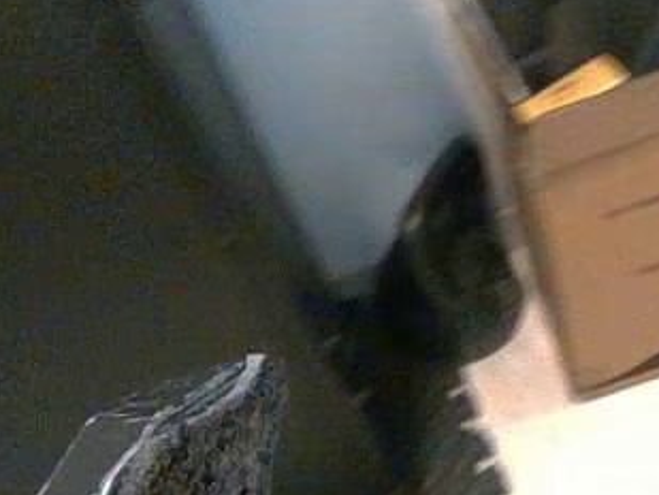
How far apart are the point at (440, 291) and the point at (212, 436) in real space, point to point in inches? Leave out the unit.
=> 36.0
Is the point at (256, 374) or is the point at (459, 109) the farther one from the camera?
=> point at (459, 109)
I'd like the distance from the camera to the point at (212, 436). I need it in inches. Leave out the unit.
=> 3.4
